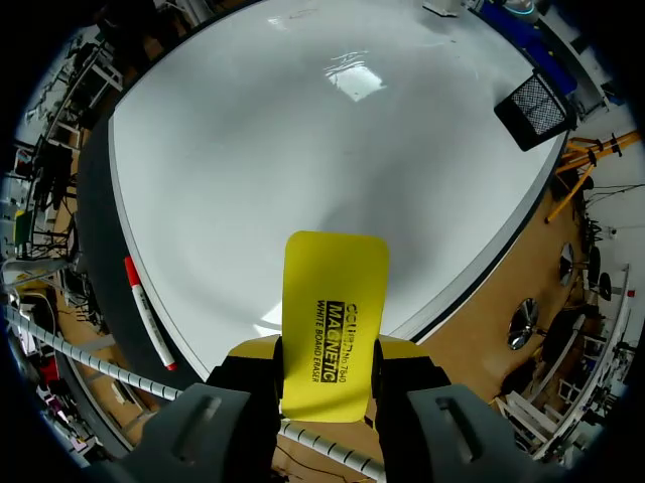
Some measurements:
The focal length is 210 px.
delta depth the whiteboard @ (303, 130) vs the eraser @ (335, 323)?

75 millimetres

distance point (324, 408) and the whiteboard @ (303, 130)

213 millimetres

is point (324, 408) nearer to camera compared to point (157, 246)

yes

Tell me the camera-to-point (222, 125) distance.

175 millimetres

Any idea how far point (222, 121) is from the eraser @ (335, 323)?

218 millimetres

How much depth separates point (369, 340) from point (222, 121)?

77 millimetres

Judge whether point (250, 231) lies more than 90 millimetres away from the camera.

yes

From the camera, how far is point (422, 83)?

172 millimetres

